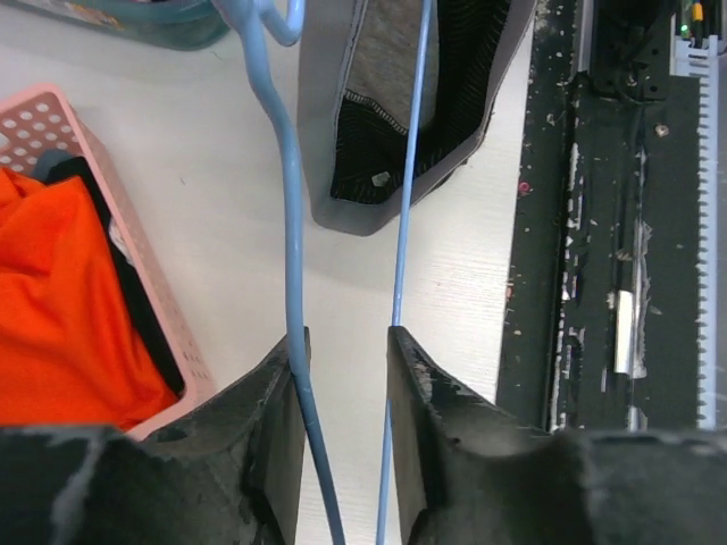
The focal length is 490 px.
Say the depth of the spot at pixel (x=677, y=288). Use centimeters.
41.8cm
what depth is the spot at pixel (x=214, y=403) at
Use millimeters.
88mm
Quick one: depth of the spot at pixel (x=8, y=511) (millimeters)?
30mm
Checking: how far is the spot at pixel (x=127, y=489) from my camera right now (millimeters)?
35mm
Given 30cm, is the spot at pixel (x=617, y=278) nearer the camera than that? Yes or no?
no
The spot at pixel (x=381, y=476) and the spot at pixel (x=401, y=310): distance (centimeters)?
13.2cm
